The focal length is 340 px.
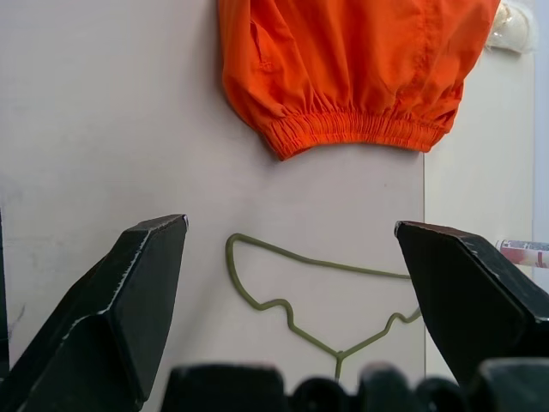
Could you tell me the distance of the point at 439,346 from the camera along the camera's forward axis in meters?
0.079

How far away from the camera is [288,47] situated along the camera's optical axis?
0.766ft

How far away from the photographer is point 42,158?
0.160 m

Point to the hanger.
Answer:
(300, 291)

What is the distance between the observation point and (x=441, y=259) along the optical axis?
78 mm

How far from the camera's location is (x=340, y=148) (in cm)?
29.7

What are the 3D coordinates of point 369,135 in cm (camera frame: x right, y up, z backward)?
(8.7, 6.2, -30.3)

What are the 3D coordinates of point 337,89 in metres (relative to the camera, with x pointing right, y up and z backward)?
(0.053, 0.093, -0.276)

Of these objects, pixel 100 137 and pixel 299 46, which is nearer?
pixel 100 137

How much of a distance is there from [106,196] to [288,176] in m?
0.127

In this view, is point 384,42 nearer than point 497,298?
No

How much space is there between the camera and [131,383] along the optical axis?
64 mm

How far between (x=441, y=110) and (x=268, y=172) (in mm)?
203

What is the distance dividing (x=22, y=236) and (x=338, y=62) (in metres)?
0.236

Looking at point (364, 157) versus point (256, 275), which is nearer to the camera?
point (256, 275)

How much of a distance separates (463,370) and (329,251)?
21.0 cm

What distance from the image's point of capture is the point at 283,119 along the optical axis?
23.7 cm

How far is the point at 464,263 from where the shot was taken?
7.0 cm
